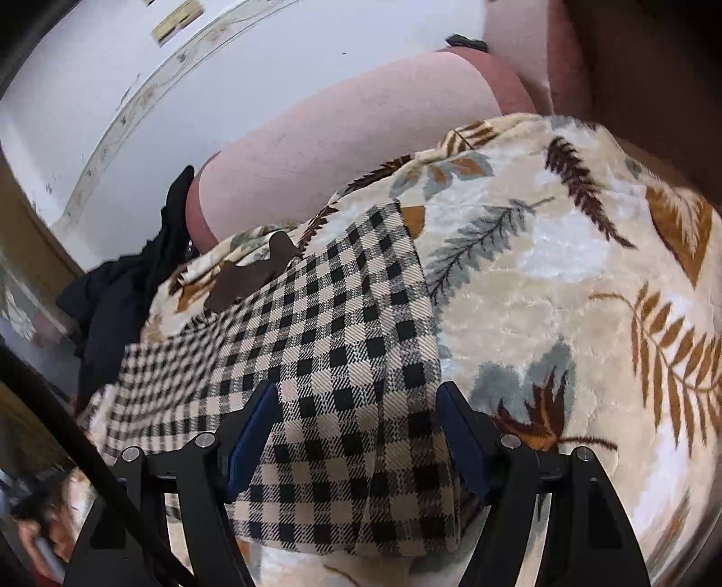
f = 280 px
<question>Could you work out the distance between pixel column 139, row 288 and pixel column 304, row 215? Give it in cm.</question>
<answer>42.4</answer>
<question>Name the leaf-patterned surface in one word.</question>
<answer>Blanket</answer>
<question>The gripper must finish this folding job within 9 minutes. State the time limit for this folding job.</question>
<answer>The time limit is 9 minutes.</answer>
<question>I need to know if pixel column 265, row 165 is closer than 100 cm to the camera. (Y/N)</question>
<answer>Y</answer>
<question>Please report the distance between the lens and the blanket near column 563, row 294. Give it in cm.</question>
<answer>17.0</answer>
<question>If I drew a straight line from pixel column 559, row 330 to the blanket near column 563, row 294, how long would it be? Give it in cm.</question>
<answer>3.1</answer>
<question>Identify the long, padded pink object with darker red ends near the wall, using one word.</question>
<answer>Cushion</answer>
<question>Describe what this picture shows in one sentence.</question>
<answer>A black and cream checkered cloth lies on a leaf-patterned blanket in front of a gripper, with pink padded cushions and a dark garment behind it.</answer>
